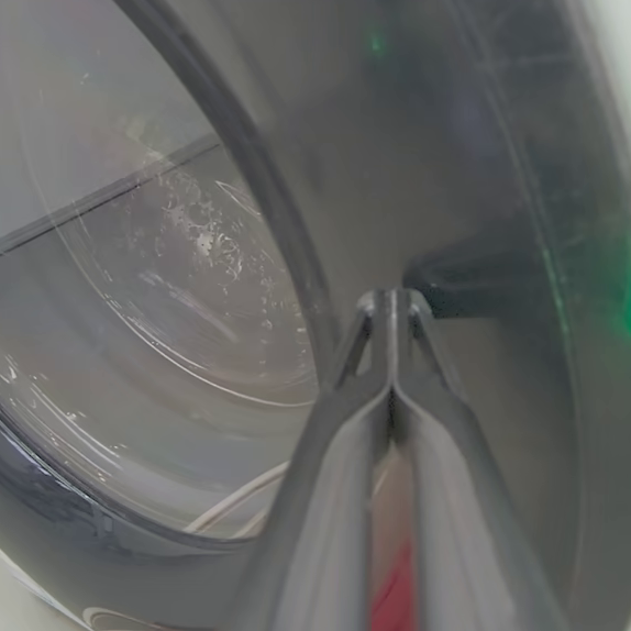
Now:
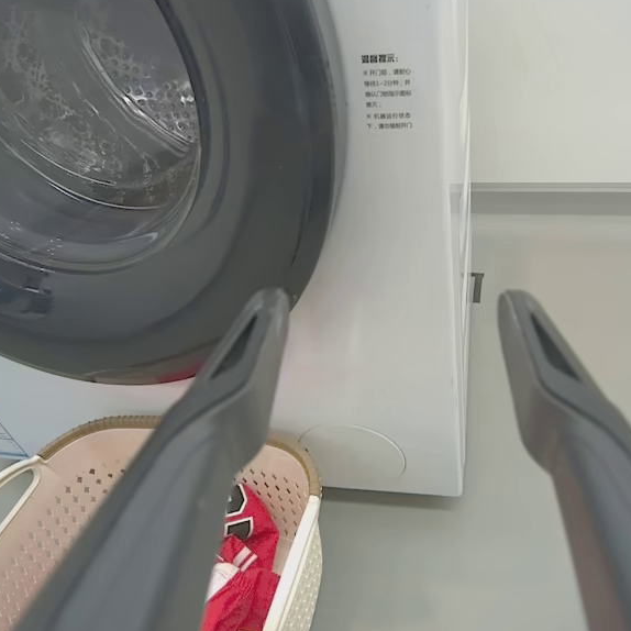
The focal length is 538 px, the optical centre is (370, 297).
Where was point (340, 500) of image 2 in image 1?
out of view
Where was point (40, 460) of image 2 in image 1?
out of view
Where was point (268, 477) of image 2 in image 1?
out of view
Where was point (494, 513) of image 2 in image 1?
out of view
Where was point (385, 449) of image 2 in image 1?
out of view
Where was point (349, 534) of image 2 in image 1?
out of view
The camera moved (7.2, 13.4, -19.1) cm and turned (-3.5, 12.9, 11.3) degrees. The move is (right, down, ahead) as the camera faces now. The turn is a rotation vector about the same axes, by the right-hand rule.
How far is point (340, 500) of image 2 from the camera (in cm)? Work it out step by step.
In image 1: out of view, so can't triangulate
Depth by eye ≈ 61.4 cm
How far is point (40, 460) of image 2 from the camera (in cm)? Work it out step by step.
In image 1: out of view, so can't triangulate
Depth by eye ≈ 51.5 cm
